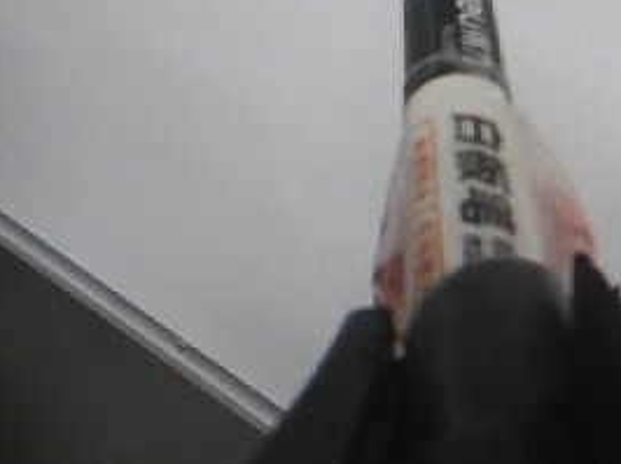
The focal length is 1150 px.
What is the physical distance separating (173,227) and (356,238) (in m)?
0.095

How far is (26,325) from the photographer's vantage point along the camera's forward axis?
4.517 ft

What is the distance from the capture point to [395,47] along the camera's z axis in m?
0.348

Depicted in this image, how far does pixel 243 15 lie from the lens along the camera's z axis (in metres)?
0.386

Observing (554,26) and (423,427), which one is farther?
(554,26)

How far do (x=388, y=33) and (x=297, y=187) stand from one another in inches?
3.22

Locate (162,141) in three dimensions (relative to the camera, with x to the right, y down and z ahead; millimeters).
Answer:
(-56, -35, 447)

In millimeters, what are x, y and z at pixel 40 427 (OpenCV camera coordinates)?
(-281, 203, 1324)

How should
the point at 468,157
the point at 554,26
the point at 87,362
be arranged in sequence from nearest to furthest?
the point at 468,157, the point at 554,26, the point at 87,362

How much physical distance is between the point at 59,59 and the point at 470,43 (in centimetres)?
32.1

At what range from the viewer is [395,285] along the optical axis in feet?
0.416

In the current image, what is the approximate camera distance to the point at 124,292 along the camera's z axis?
1.695 ft

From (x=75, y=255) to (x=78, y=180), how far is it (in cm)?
4.4

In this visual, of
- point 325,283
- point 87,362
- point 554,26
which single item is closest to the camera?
point 554,26

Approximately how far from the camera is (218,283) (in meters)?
0.468

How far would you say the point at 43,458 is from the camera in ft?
4.296

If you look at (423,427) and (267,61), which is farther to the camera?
(267,61)

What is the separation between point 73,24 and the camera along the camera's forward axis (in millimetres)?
448

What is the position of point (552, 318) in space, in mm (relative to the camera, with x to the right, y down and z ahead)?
(23, 8, 108)

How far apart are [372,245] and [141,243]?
12.7 cm

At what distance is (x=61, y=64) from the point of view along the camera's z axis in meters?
0.465

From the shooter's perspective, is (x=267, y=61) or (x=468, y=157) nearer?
(x=468, y=157)
